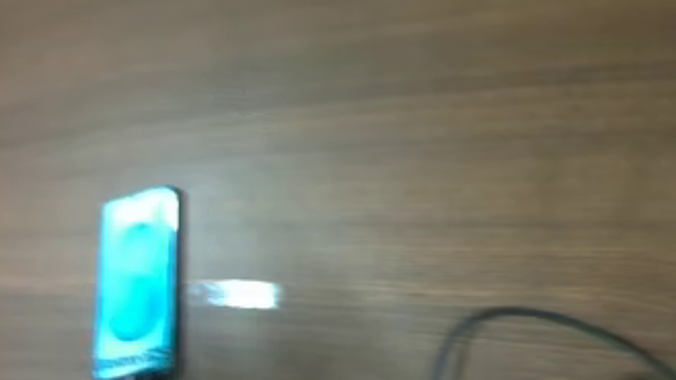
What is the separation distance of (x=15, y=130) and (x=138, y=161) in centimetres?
16.9

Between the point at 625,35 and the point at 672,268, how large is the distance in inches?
6.23

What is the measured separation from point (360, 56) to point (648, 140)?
0.22 m

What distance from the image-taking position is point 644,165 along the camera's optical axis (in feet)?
1.29

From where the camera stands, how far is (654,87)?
40.6 centimetres

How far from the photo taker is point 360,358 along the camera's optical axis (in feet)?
1.43

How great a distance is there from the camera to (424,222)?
44.6 centimetres

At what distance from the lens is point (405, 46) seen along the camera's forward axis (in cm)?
50.0

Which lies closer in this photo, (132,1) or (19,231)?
(19,231)

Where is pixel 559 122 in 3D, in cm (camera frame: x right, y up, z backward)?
(14.7, 4.5, -42.7)

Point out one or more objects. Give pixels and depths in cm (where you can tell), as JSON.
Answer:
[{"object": "cable", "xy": [524, 313]}, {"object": "phone", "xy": [138, 284], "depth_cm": 52.7}]

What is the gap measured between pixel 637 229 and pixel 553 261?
0.05m

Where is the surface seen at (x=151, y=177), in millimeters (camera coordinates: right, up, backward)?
(-153, 11, -569)

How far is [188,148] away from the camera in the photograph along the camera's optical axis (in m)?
0.56

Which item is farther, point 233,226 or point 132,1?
point 132,1

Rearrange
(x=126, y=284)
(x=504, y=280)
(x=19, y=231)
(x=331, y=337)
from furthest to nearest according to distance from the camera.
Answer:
1. (x=19, y=231)
2. (x=126, y=284)
3. (x=331, y=337)
4. (x=504, y=280)

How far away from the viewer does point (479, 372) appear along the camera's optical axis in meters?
0.40

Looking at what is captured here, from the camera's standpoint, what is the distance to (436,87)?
0.48 meters
